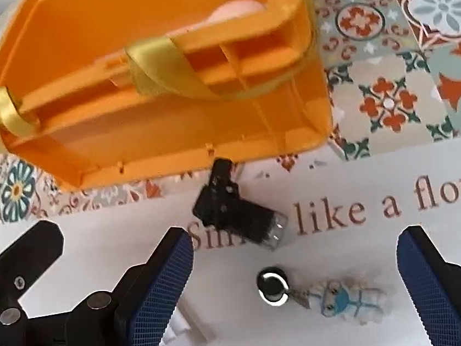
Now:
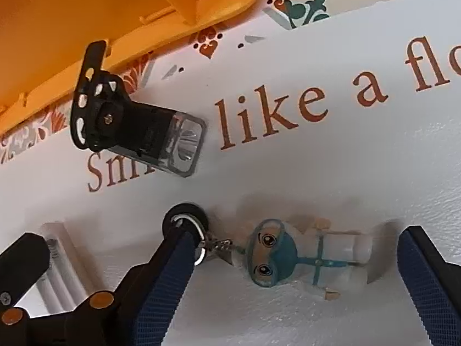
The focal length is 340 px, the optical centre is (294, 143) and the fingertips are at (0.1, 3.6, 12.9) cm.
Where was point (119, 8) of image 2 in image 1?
[226, 127]
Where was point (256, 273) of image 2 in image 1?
[325, 309]
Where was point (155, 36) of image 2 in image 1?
[253, 151]
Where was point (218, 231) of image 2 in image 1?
[295, 284]
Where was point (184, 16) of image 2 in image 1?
[278, 144]
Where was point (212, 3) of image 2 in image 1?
[296, 136]
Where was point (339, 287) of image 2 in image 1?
[368, 319]
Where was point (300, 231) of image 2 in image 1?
[348, 287]
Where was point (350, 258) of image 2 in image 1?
[375, 303]
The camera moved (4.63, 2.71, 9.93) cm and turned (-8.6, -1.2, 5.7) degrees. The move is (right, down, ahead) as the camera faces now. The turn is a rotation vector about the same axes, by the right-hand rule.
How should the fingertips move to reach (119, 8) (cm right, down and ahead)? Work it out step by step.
Same point in image 1: (226, 127)
Lens distortion: too large to triangulate
Depth by eye ~ 15.2 cm
Right of the camera ~ -9.3 cm
Down from the camera ~ -7.1 cm
From the fingertips = (right, down, depth) - fingertips = (-9.3, -7.1, 15.2) - (0.1, 3.6, 12.9) = (-9.4, -10.7, 2.3) cm
Would the fingertips close on that exact spot? no
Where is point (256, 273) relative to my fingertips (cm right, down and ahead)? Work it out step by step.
Same point in image 1: (325, 309)
Lens distortion: too large to triangulate
Depth by eye ~ 11.3 cm
Right of the camera ~ -1.4 cm
Down from the camera ~ 4.6 cm
From the fingertips = (right, down, depth) - fingertips = (-1.4, 4.6, 11.3) - (0.1, 3.6, 12.9) = (-1.5, 1.0, -1.6) cm
Would the fingertips close on that exact spot? yes
